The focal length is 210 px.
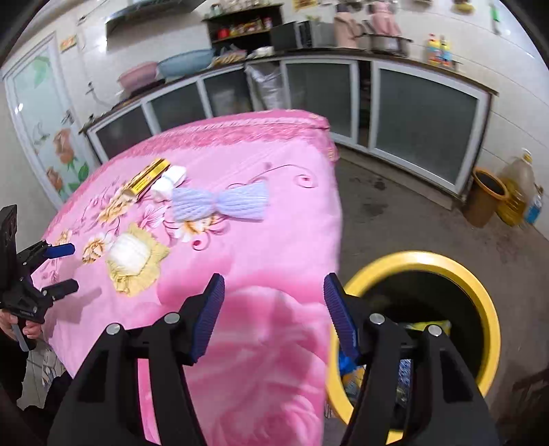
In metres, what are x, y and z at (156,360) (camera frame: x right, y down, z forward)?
(-0.039, 0.045, 0.050)

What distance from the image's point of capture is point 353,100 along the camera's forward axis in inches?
39.79

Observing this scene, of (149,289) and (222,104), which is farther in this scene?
(222,104)

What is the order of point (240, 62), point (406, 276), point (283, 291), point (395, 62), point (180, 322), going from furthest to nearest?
point (240, 62), point (395, 62), point (406, 276), point (283, 291), point (180, 322)

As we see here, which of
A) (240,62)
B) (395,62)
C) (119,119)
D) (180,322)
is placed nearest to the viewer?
(180,322)

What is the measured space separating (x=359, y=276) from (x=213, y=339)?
0.191m

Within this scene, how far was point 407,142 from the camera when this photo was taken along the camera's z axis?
90.9 centimetres

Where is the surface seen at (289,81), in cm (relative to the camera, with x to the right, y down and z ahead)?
(11.0, -102.0, 127.1)

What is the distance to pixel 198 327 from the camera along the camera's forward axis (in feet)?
0.243

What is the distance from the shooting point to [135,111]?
3.562 feet

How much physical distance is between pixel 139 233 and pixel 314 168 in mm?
322

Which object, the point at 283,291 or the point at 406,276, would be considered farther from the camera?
the point at 406,276

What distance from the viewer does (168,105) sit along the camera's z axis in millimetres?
1241

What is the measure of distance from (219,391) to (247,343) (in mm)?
53

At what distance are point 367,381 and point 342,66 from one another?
1.327 meters

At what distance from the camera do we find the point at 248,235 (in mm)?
264

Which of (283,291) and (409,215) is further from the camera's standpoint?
(409,215)

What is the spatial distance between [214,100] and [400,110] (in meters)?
1.389

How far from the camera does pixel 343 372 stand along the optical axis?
0.176 m

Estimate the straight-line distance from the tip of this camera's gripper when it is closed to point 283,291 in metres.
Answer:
0.080

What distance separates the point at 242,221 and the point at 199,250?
70 millimetres

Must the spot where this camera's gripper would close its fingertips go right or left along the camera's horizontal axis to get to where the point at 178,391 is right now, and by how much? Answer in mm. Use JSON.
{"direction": "left", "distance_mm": 28}

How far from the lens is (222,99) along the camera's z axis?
1526mm

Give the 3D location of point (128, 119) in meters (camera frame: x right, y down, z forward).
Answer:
(-1.033, -0.736, 1.089)

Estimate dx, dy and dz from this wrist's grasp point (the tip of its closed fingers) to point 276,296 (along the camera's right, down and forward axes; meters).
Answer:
(0.000, 0.036, 0.069)

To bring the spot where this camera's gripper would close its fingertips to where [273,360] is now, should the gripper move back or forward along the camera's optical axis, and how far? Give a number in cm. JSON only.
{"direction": "forward", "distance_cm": 2.2}

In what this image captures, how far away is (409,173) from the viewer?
1.008 m
